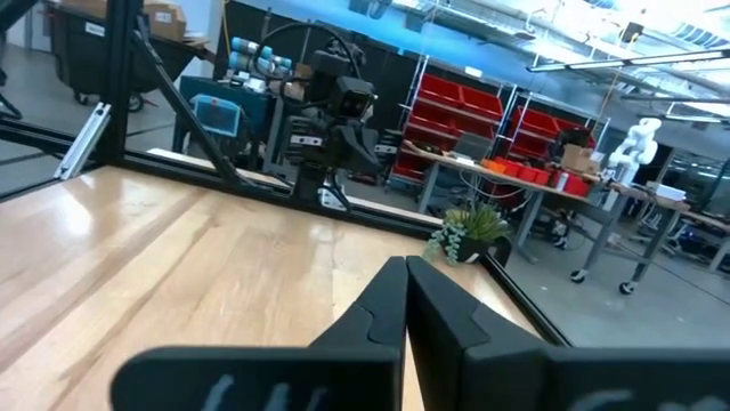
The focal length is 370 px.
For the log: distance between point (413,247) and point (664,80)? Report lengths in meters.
Best guess: 5.395 m.
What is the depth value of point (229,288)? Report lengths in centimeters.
That's 41.1 cm.
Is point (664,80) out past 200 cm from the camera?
yep
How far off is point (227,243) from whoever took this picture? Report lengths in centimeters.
50.4 cm.
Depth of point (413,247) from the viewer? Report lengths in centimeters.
I'd estimate 69.4 cm.
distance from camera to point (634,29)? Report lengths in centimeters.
Estimated at 405.7 cm.
